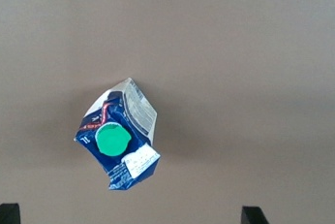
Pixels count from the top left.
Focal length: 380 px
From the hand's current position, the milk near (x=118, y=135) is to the left.
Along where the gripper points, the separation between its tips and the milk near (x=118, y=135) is 0.207 m.
